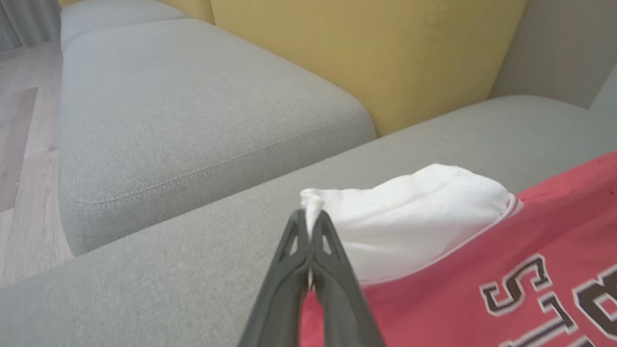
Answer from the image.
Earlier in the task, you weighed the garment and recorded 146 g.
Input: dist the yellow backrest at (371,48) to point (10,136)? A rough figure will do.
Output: Roughly 152 cm
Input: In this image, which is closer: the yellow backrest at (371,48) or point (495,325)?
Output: Point (495,325)
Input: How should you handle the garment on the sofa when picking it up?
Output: Pinch a fold of the fabric gently and lift slowly so it doesn't snag or stretch.
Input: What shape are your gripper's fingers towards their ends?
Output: Tapered to a point
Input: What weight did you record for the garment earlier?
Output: You recorded a weight of 146 g for the garment.
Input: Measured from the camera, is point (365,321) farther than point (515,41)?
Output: No
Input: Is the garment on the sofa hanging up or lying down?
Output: It is lying down on the sofa seat.
